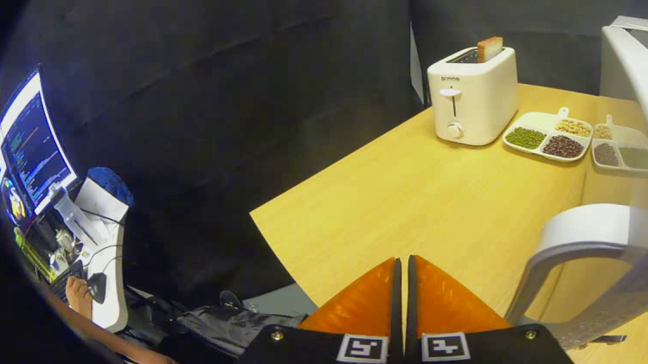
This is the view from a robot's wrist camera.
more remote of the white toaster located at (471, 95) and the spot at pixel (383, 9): spot at pixel (383, 9)
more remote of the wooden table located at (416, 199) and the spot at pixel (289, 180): spot at pixel (289, 180)
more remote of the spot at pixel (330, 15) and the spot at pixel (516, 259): spot at pixel (330, 15)
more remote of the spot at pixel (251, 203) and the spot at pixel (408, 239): spot at pixel (251, 203)
